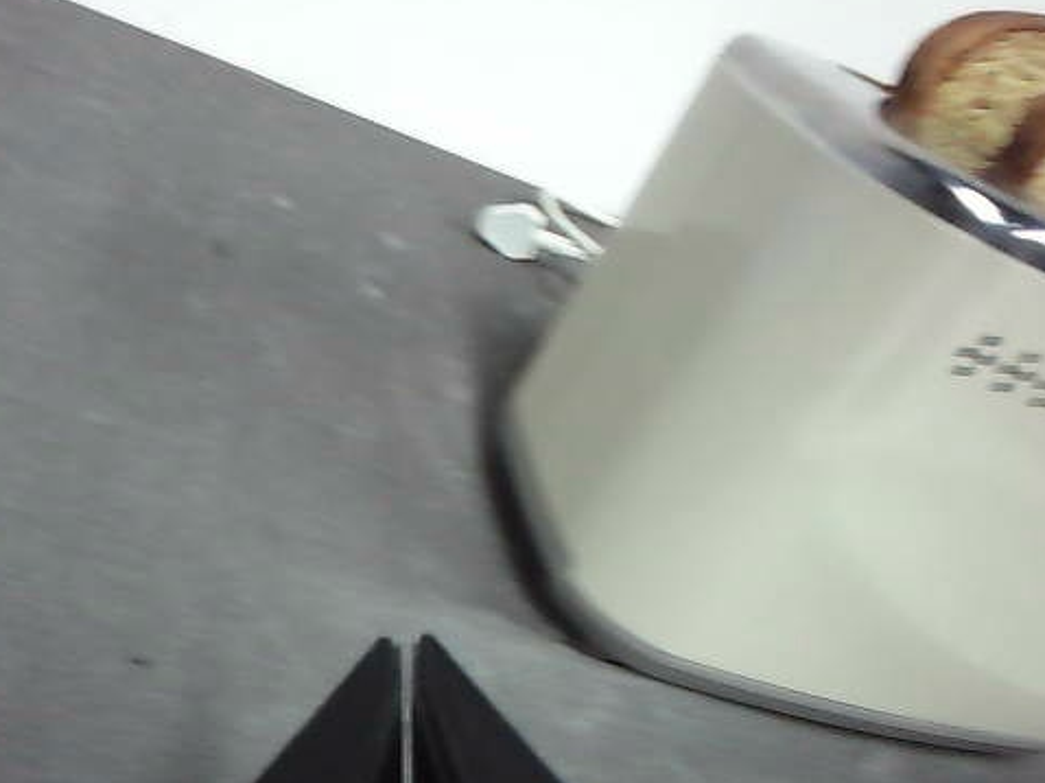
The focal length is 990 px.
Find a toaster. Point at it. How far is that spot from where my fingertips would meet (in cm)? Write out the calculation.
Where the fingertips would meet: at (415, 663), depth ≈ 12.3 cm
Toaster: at (829, 469), depth ≈ 27.6 cm
Ahead = object depth - fingertip depth = 27.6 - 12.3 = 15.3 cm
Right of the fingertips ≈ 11.6 cm
Down from the fingertips ≈ -1.7 cm
Distance = sqrt(ahead^2 + right^2 + down^2) = sqrt(15.3^2 + 11.6^2 + (-1.7)^2) = 19.3 cm
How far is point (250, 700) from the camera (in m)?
0.267
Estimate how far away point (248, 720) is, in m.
0.262
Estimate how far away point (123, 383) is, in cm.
35.5
